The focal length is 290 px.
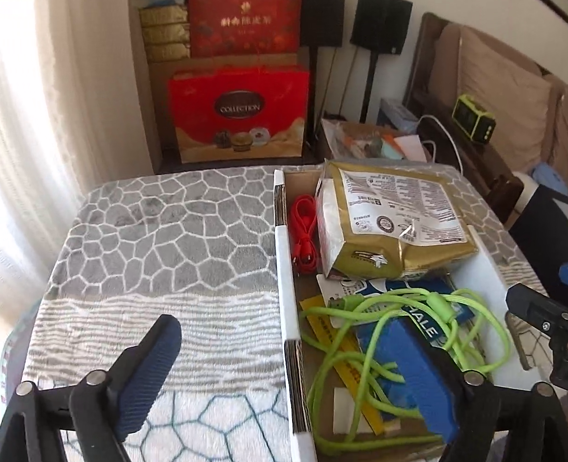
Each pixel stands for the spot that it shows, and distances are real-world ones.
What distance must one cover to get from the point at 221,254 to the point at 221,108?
1.509 ft

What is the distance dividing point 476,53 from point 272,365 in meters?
1.12

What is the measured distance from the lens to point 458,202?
0.36 metres

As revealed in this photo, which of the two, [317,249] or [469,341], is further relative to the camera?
[317,249]

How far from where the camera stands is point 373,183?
25.5cm

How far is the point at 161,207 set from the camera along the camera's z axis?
31.3cm

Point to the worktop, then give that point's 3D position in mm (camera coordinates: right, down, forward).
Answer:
(157, 267), at (-122, 35, 255)

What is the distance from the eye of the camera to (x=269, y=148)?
717 mm

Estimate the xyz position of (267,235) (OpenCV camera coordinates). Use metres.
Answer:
(-0.017, 0.004, 0.294)

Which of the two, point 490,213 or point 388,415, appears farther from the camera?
point 490,213

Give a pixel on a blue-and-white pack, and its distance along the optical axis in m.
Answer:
(426, 313), 0.206 m

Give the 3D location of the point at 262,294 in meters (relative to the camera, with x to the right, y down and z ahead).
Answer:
(-0.019, 0.055, 0.244)

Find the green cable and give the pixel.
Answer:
(367, 359)

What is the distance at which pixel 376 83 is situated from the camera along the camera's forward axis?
101.8cm

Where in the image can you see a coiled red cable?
(304, 232)

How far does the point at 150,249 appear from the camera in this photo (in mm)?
270

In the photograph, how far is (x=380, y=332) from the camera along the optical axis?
19.1 centimetres

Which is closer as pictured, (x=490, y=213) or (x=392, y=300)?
(x=392, y=300)

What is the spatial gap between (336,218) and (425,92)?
1048 mm

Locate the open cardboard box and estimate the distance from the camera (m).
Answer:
(287, 286), 0.173 m

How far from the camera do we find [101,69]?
0.34 m

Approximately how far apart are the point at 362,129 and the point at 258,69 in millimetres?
369
